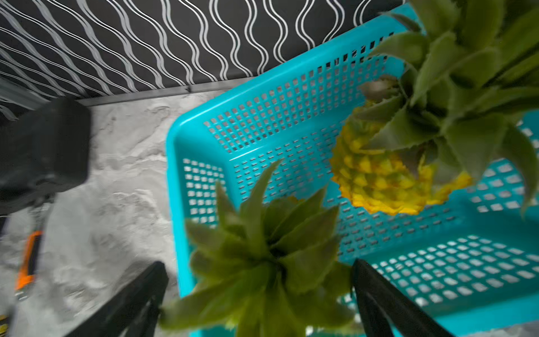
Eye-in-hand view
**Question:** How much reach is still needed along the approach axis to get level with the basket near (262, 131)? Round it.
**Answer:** It's 0.23 metres.

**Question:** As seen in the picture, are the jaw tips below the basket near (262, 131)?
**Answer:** Yes.

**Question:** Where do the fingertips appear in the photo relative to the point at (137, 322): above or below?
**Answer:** The fingertips appear above the point at (137, 322) in the photo.

